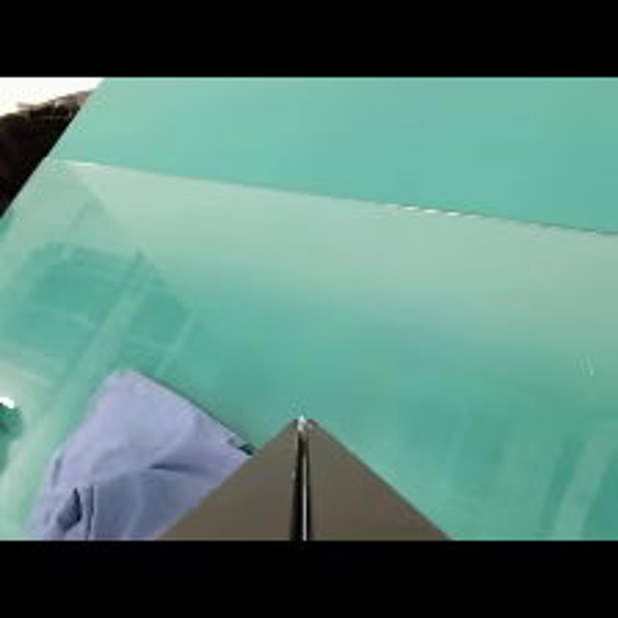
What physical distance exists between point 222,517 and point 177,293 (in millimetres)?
655

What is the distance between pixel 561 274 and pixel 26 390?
1.978ft

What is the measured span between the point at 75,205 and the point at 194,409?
1.346 ft

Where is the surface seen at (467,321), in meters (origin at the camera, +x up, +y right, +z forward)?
(0.021, 0.192, 0.608)

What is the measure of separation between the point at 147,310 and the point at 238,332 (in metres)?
0.130

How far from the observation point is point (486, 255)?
2.089 feet

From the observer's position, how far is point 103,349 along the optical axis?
75.0 centimetres

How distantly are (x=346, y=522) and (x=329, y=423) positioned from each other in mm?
496

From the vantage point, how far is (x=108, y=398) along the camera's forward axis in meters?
0.709

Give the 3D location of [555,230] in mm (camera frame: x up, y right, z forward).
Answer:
(111, 283, 625)

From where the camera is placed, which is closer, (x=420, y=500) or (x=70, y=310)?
(x=420, y=500)

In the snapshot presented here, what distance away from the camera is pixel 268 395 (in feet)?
2.110

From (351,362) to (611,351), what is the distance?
22.8 cm

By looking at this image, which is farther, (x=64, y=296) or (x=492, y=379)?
(x=64, y=296)

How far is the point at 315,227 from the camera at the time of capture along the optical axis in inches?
28.75

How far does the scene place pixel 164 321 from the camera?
739 mm

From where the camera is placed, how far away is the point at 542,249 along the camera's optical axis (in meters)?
0.619

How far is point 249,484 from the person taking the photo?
12.6cm

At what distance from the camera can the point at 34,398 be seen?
749 mm

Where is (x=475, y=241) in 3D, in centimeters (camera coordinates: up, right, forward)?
(10.5, 21.3, 64.9)
